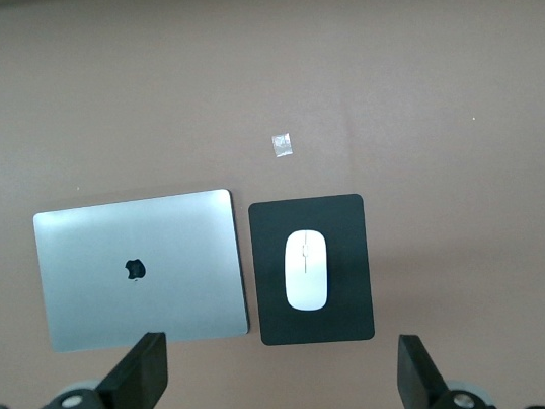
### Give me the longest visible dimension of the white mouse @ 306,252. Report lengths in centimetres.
11.0 cm.

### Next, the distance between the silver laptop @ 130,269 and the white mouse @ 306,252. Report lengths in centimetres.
26.0 cm.

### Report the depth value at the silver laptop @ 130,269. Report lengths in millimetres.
569 mm.

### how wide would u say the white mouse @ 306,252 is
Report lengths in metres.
0.057 m.

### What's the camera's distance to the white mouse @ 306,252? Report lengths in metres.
0.536 m.

